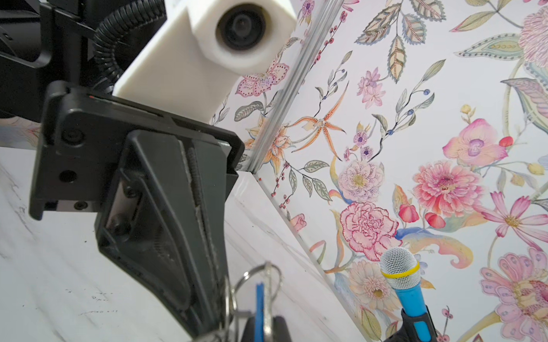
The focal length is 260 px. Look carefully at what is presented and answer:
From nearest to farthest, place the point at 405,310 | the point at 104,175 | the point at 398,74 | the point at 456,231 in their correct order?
the point at 104,175 → the point at 405,310 → the point at 456,231 → the point at 398,74

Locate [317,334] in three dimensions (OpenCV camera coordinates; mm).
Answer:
(88, 316, 526)

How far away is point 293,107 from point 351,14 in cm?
28.5

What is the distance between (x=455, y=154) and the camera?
1.791ft

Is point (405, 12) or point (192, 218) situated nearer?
point (192, 218)

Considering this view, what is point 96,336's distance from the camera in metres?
0.34

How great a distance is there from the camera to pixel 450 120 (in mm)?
558

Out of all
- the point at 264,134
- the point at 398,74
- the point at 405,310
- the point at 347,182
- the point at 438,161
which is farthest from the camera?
the point at 264,134

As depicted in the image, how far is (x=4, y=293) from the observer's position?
325mm

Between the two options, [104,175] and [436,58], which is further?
[436,58]

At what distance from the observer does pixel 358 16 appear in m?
0.73

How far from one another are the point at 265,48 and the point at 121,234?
0.11m

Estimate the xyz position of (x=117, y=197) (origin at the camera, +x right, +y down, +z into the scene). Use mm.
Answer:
(-72, 12, 116)

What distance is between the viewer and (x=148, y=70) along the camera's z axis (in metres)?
0.12

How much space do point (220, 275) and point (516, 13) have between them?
26.63 inches

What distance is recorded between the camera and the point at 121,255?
4.67 inches

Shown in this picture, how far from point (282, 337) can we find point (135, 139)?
90mm

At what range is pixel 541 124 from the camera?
1.510 ft

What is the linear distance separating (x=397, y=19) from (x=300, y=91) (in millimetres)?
310

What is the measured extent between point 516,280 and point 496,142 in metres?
0.23

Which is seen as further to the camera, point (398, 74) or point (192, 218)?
point (398, 74)

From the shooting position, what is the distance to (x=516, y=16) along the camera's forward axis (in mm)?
497

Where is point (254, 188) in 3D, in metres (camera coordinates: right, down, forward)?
(-0.066, 0.055, 0.856)
